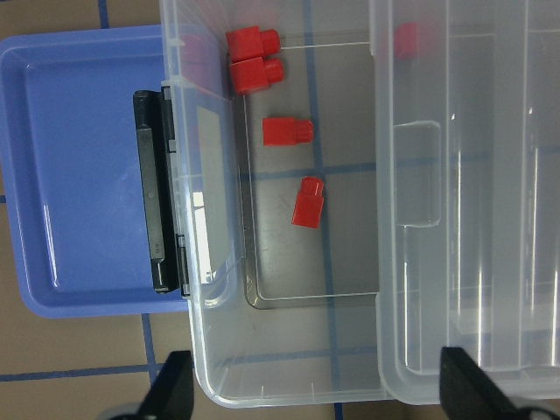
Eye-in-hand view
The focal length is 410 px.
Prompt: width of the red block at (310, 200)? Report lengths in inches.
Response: 1.2 inches

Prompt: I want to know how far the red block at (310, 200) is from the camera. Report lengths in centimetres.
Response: 46.8 centimetres

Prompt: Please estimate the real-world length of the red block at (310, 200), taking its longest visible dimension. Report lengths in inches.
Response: 2.3 inches

